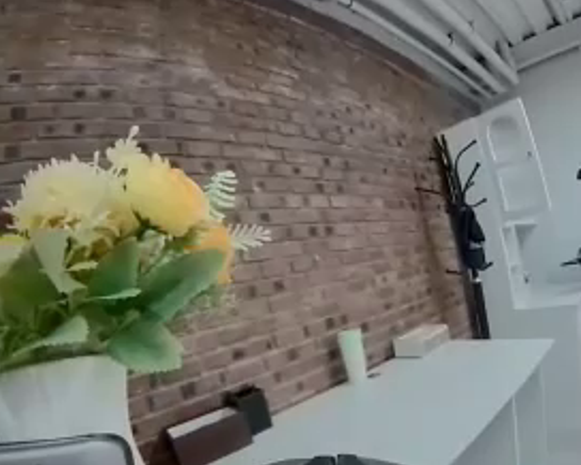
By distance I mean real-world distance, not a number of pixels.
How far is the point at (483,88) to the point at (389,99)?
About 1.47 m
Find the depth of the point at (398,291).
About 1.43 m
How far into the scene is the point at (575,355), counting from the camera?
About 1.24 m
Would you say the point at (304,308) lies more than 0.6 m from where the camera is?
Yes
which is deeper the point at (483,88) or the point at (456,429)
The point at (483,88)
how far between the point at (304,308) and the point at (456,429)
About 0.65 m
